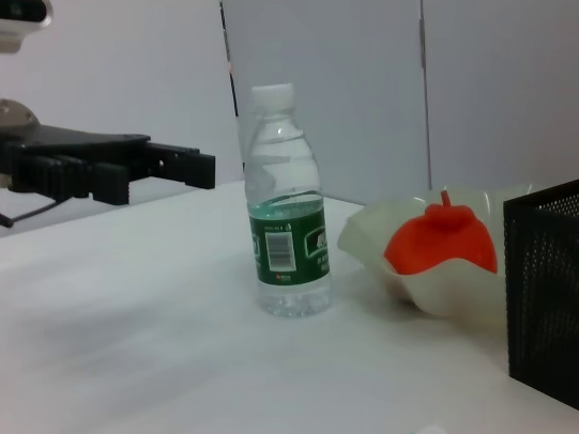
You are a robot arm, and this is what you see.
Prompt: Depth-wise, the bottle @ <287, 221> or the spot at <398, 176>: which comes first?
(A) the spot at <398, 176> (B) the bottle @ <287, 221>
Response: (B)

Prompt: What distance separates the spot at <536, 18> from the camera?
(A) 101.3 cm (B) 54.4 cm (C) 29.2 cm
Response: (B)

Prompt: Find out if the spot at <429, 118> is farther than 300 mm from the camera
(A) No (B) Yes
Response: (B)

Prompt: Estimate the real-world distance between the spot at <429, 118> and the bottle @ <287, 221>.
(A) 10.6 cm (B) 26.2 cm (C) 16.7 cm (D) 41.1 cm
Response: (B)

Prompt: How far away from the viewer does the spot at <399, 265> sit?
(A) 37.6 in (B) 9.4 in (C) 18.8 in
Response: (C)

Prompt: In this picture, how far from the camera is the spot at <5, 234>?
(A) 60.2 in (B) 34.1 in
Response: (B)

